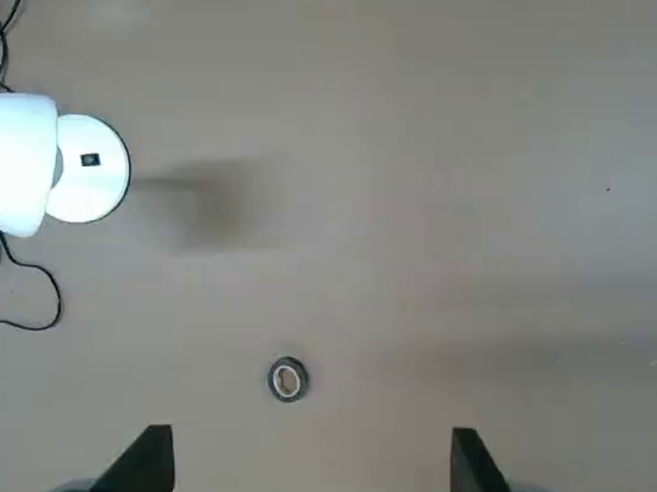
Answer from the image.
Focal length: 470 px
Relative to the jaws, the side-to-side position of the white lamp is 8.6 inches left.
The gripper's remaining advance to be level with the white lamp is 7.4 inches.
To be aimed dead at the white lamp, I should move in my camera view up.
